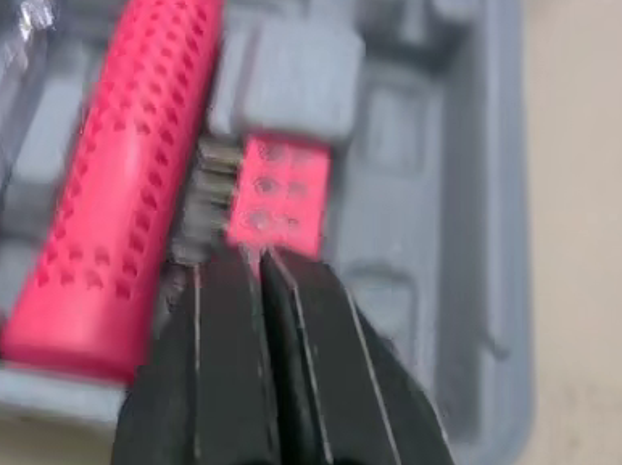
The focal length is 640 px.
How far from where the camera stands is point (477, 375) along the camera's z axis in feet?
0.331

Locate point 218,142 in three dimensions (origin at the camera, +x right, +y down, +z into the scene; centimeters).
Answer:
(-1.8, -1.7, 12.2)

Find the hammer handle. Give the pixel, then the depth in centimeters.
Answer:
(124, 176), 10.8 centimeters

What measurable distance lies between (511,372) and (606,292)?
5.3 cm

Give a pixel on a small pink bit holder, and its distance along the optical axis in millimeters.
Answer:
(276, 192), 114 millimeters

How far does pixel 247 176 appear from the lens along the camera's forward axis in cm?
11.5

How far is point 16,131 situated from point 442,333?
0.093 m

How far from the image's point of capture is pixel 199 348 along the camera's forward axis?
0.066 meters

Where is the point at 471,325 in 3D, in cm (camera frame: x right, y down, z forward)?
(2.6, 1.6, 10.8)

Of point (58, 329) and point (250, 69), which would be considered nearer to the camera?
point (58, 329)

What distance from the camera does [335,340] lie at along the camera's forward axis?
2.73 inches

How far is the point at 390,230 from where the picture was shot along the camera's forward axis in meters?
0.129

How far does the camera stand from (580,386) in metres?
0.129

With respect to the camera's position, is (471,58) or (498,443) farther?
(471,58)

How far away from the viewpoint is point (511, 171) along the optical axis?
4.81 inches

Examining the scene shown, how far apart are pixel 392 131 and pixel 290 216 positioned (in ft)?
0.139

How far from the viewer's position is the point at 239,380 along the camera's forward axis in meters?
0.062

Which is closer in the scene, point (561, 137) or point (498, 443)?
point (498, 443)
